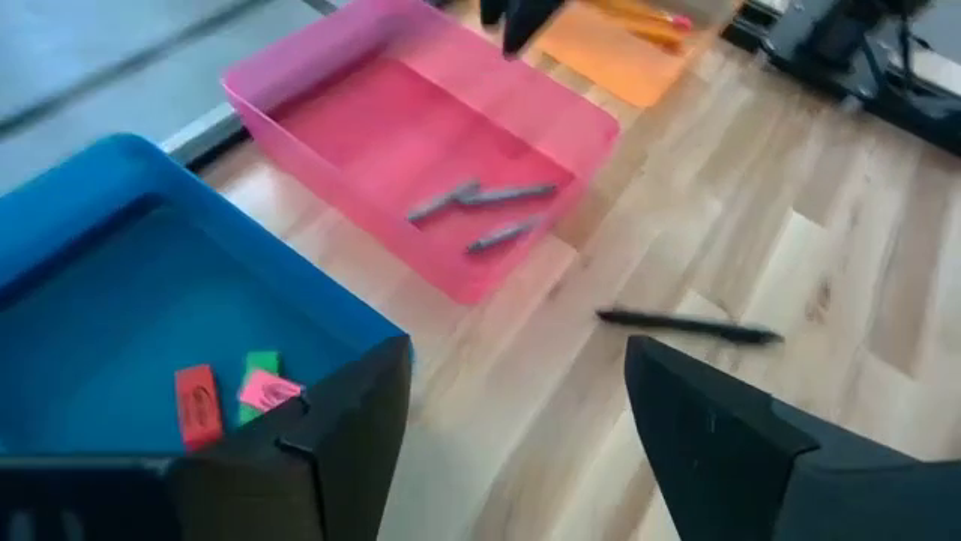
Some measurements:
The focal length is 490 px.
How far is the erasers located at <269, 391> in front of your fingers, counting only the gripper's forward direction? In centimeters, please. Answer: 15.6 centimeters
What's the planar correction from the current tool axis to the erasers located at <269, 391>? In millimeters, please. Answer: left 141 millimeters, then down 112 millimeters
